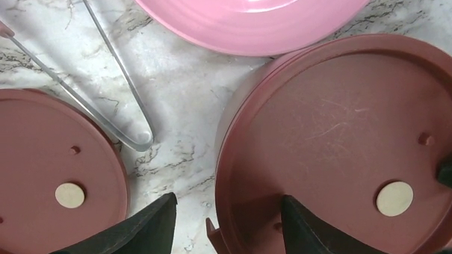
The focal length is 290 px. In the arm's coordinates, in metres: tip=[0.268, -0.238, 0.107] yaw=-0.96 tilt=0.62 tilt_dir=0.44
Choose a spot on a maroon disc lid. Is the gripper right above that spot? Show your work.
Maroon disc lid: pixel (63, 186)
Where the gripper would land: (228, 201)
Offset right in the picture ≈ -0.119 m
Offset up in the picture ≈ -0.016 m (as if seen from straight overhead; perspective puts the point's pixel above the landing spot)
Picture right, in the arm's axes = (cos(yaw), sin(yaw)) = (cos(-0.96), sin(-0.96)) = (0.574, -0.819)
Picture up, in the arm's axes = (-sin(yaw), cos(yaw)) = (0.819, 0.574)
Move = offset right × picture right + offset up × picture up = -0.119 × (0.574, -0.819) + (-0.016) × (0.819, 0.574) = (-0.081, 0.088) m
Goal = tip + move = (0.268, -0.238) + (-0.081, 0.088) = (0.187, -0.150) m
Distance to move = √((-0.081)² + 0.088²) = 0.120 m
Lined up (within 0.02 m)? 0.120 ≥ 0.02, so no
